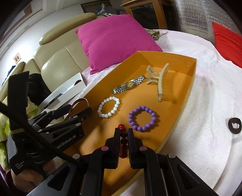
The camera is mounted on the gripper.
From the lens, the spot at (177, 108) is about 17.2 cm away.
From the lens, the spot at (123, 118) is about 20.5 cm away.
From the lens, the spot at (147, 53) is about 26.3 cm away.
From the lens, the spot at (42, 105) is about 38.8 cm away.
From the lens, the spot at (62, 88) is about 42.5 cm away.
